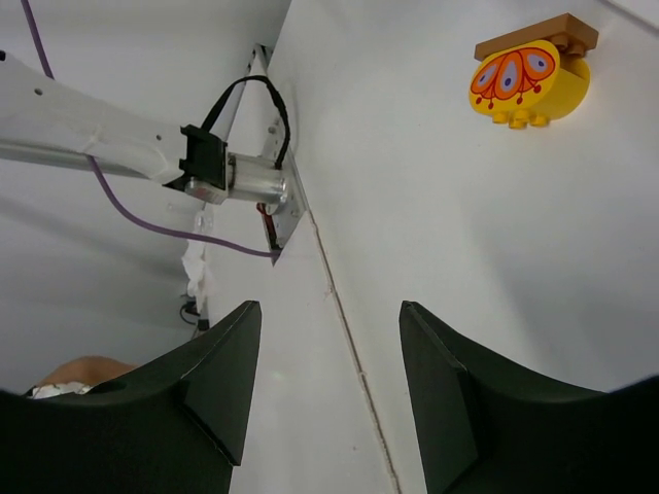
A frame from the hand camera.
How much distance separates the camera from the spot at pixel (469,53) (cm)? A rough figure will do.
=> Looks like 31cm.
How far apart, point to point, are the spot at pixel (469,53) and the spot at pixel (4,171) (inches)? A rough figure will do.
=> It's about 41in.
